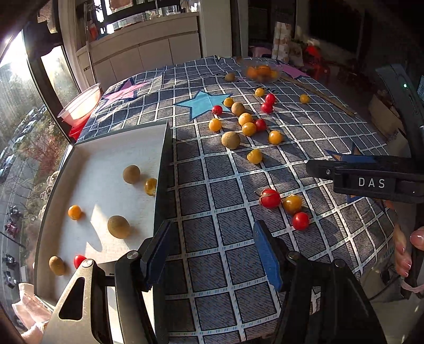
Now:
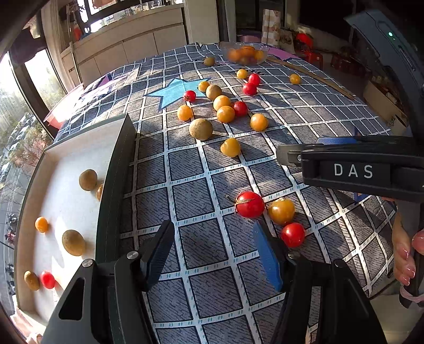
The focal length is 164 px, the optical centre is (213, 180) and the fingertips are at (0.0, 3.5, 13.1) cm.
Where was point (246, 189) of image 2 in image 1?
[267, 187]
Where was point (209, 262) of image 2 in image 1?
[240, 240]
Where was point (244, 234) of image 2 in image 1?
[265, 220]
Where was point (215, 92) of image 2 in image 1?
[239, 109]
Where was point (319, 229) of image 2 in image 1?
[319, 219]
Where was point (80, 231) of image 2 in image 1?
[125, 217]
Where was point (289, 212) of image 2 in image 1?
[298, 205]
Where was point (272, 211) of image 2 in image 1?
[286, 203]
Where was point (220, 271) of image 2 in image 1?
[249, 246]
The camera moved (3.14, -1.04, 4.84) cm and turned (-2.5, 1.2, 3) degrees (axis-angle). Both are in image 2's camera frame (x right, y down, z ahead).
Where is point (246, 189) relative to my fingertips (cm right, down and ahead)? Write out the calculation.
Same point in image 1: (267, 187)
Lens distortion: too large to triangulate
Estimated depth ~ 15.0 cm
Right of the camera = (x - centre x) * depth / focal length = (246 - 213) * 15.0 / 164 = 3.0 cm
Down from the camera = (y - centre y) * depth / focal length = (189 - 180) * 15.0 / 164 = 0.8 cm
Offset = (right, down, depth) - fingertips = (3.0, 0.8, 15.0) - (0.0, 3.5, 13.1) = (3.0, -2.7, 1.9) cm
Would the fingertips close on that exact spot? no
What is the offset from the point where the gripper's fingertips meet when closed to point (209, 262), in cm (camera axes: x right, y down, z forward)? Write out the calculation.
Same point in image 1: (240, 240)
Lens distortion: too large to triangulate
Estimated depth ~ 11.8 cm
Right of the camera ~ -0.3 cm
Down from the camera ~ 6.5 cm
Offset = (right, down, depth) - fingertips = (-0.3, 6.5, 11.8) - (0.0, 3.5, 13.1) = (-0.3, 3.0, -1.3) cm
Would the fingertips close on that exact spot? no
